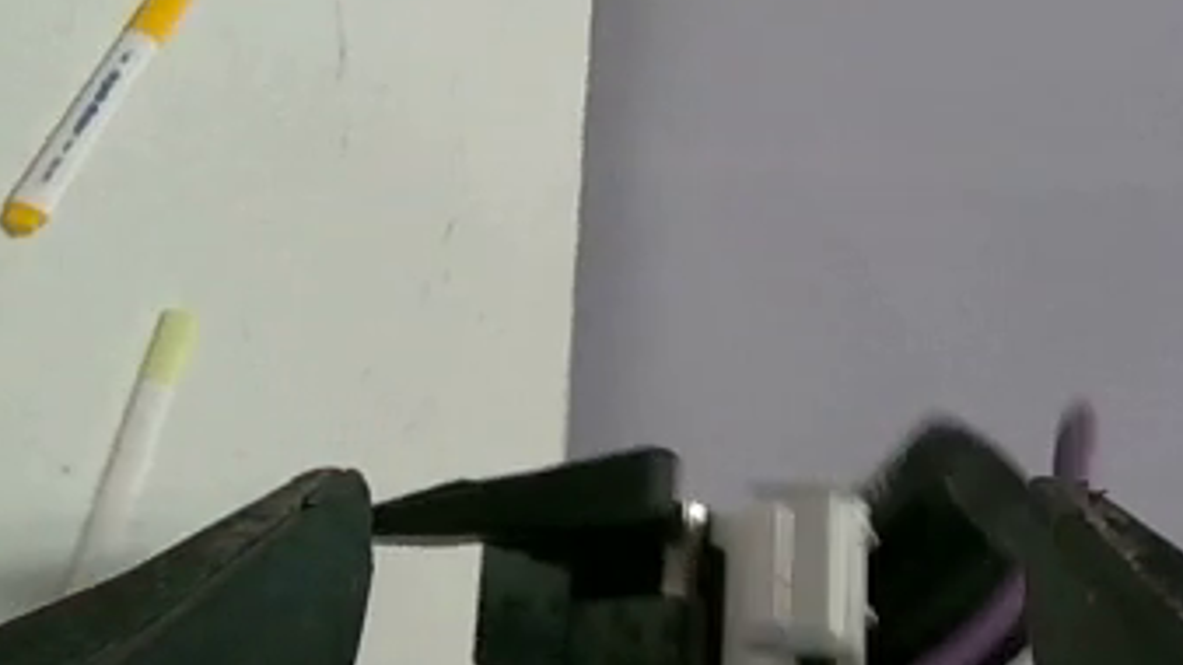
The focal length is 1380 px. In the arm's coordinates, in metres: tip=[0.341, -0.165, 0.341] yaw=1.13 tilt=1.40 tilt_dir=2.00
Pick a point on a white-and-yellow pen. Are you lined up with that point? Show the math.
White-and-yellow pen: pixel (33, 204)
Where the gripper would land if lowered vertically: left of the picture
Offset right in the picture ≈ 0.243 m
Offset up in the picture ≈ 0.056 m
Picture right, in the arm's axes = (cos(yaw), sin(yaw)) = (cos(1.13), sin(1.13)) = (0.427, 0.904)
Picture up, in the arm's axes = (-sin(yaw), cos(yaw)) = (-0.904, 0.427)
Move = offset right * picture right + offset up * picture up = 0.243 * (0.427, 0.904) + 0.056 * (-0.904, 0.427) = (0.053, 0.244) m
Target = tip + move = (0.341, -0.165) + (0.053, 0.244) = (0.394, 0.079) m
Length of the move = sqrt(0.053^2 + 0.244^2) = 0.250 m
Lined up (within 0.02 m)? 0.250 >= 0.02, so no
